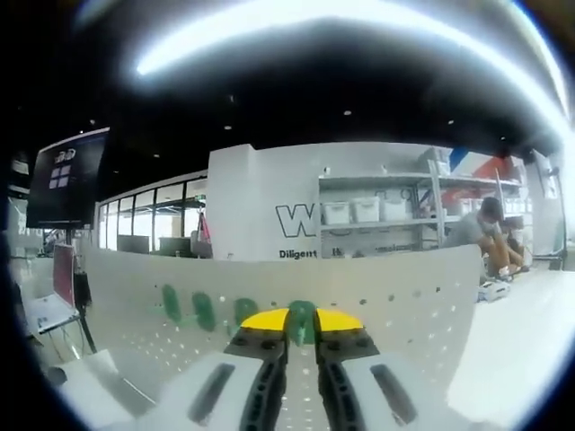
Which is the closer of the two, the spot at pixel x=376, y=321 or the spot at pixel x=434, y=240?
The spot at pixel x=376, y=321
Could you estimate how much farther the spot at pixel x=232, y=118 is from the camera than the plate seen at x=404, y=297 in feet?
6.6 ft
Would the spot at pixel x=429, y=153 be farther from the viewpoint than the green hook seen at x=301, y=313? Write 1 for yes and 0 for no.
1
